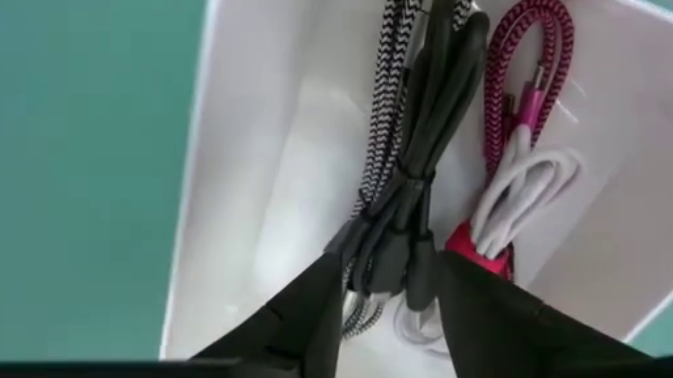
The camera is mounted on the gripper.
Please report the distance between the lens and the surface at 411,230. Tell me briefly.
Roughly 13.1 cm.
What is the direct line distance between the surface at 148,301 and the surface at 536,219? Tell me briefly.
Roughly 19.6 cm in a straight line.
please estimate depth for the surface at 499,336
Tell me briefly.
I'd estimate 7.1 cm.
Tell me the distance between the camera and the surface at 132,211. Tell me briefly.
Depth: 20.3 cm.
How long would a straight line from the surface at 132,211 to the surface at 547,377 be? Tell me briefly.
I get 19.2 cm.
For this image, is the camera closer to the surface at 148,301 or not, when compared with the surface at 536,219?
no
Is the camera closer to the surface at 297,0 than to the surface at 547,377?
no
